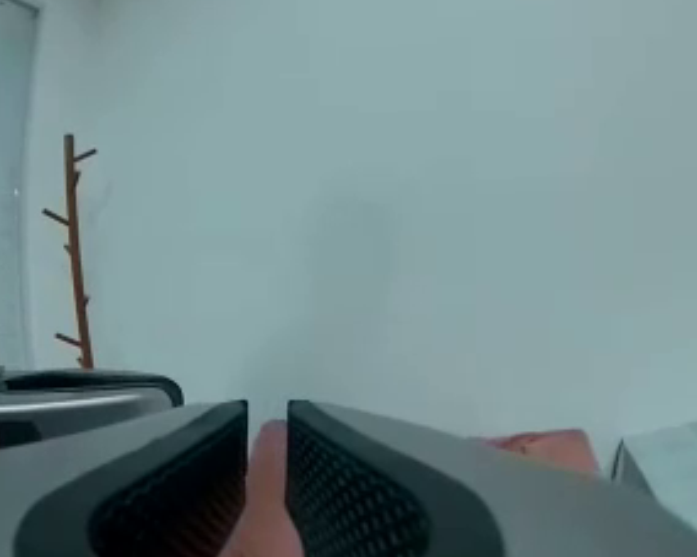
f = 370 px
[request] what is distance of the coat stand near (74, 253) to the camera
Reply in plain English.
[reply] It's about 1.018 m away.
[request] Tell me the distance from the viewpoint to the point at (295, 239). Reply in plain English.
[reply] The point at (295, 239) sits about 0.959 m away.
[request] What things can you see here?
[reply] A coat stand, two gripper fingers, a pale wall, a grey and black rounded object, and some reddish items.
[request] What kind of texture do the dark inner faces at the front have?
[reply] They have a mesh-like texture of small, repeated holes or dimples.
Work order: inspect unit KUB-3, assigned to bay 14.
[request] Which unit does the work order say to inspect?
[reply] The work order says to inspect unit KUB-3.
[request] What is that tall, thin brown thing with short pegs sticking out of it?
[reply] It looks like a wooden coat stand.
